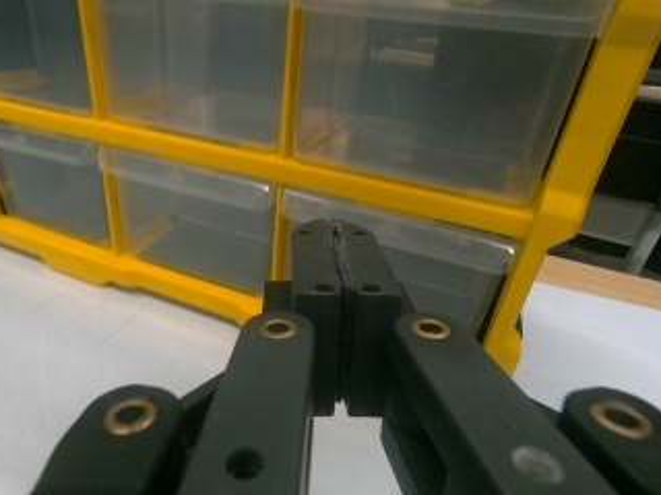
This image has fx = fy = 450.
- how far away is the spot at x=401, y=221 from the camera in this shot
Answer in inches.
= 8.5
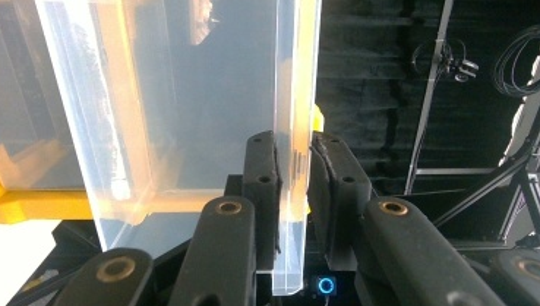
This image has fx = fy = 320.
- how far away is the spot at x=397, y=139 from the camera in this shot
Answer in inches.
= 82.3
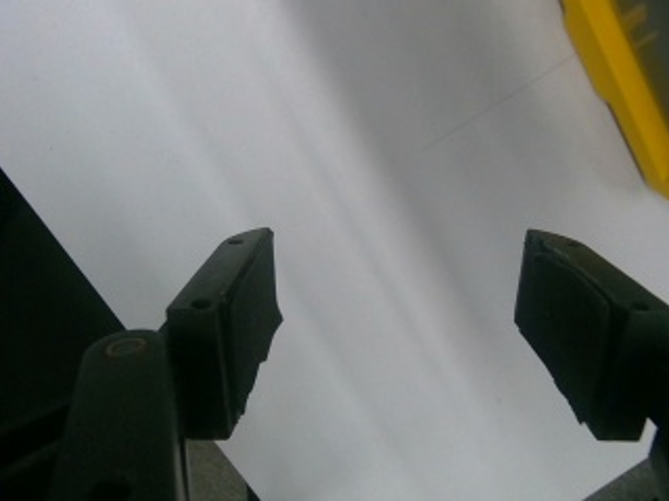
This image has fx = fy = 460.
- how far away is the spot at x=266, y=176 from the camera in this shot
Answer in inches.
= 10.7
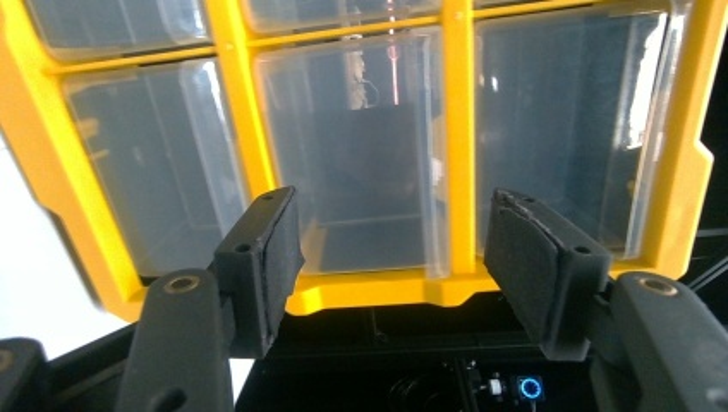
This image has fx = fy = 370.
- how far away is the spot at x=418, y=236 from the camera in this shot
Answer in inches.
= 7.4
